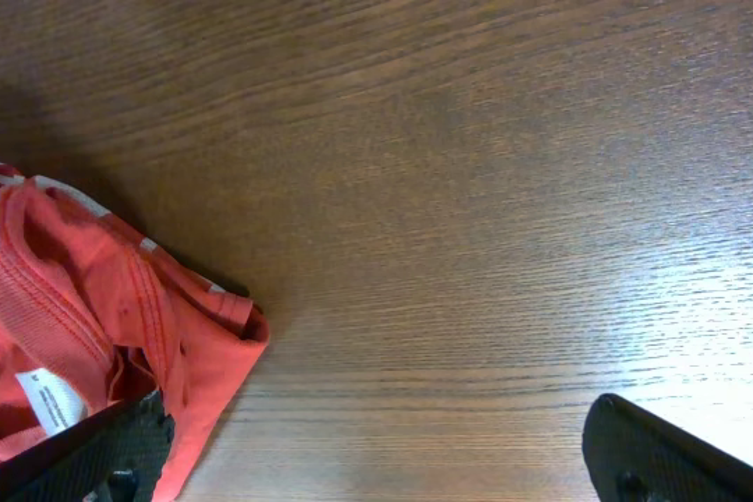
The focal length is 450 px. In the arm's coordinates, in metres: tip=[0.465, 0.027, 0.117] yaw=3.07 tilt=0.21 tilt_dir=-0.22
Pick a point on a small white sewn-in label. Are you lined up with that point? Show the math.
Small white sewn-in label: pixel (56, 403)
Going straight down, the gripper lands at: (433, 224)
Offset right in the image ~ -0.147 m
Offset up in the image ~ -0.065 m
Image right, in the arm's axes = (cos(yaw), sin(yaw)) = (cos(3.07), sin(3.07)) = (-0.997, 0.072)
Image up, in the arm's axes = (-sin(yaw), cos(yaw)) = (-0.072, -0.997)
Move = offset right * image right + offset up * image up = -0.147 * (-0.997, 0.072) + (-0.065) * (-0.072, -0.997) = (0.151, 0.054) m
New position = tip + move = (0.465, 0.027) + (0.151, 0.054) = (0.616, 0.081) m
Distance to move = sqrt(0.151**2 + 0.054**2) = 0.160 m
Lined up (within 0.02 m)? 0.160 >= 0.02, so no
